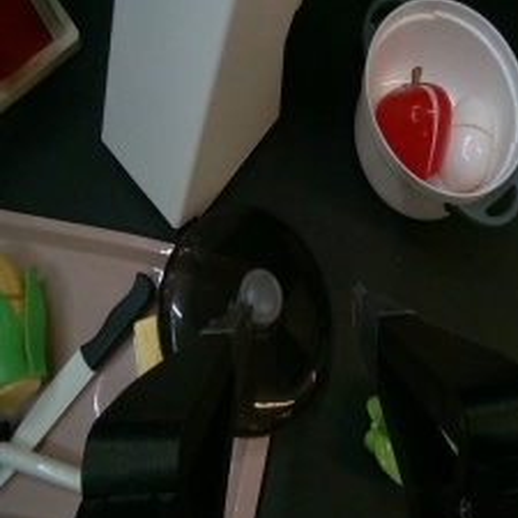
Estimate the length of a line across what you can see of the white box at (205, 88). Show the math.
Real span ~ 11.6 cm
Opposite edges: (106, 79), (280, 96)
Span in pixels = sqrt((280 - 106)**2 + (96 - 79)**2) = 175 px
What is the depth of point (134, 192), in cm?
26.7
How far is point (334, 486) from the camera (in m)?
0.24
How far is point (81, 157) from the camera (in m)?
0.27
